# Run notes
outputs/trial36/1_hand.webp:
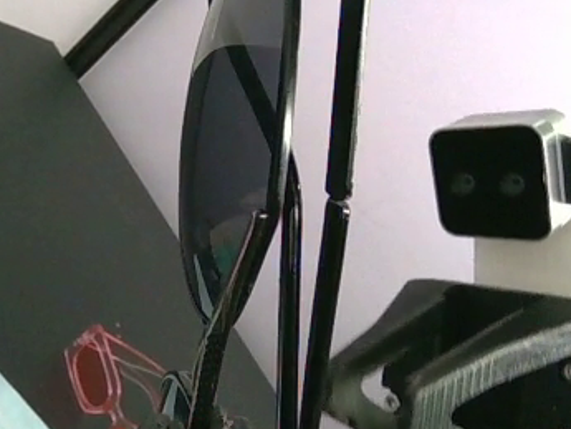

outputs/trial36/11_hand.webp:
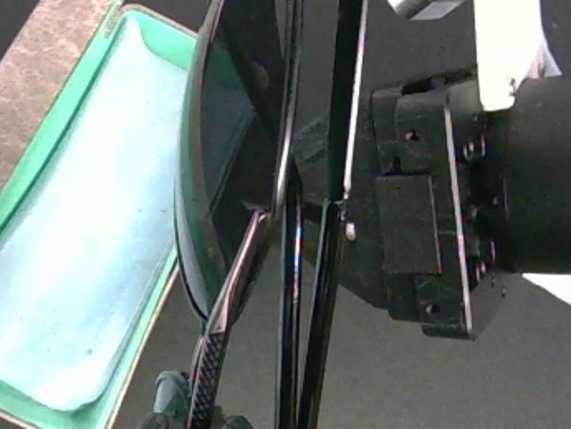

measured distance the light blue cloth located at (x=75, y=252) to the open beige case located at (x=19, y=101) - 85mm.
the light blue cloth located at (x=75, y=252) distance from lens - 233mm.
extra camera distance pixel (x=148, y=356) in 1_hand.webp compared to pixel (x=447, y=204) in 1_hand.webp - 344mm.
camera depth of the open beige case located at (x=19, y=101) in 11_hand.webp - 160mm.
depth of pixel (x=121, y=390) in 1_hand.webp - 537mm.
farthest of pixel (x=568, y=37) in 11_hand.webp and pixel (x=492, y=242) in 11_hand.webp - Pixel (x=568, y=37) in 11_hand.webp.
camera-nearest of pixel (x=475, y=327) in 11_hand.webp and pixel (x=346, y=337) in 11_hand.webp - Pixel (x=475, y=327) in 11_hand.webp.
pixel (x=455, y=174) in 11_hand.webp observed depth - 167mm.
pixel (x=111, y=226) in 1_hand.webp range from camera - 698mm.
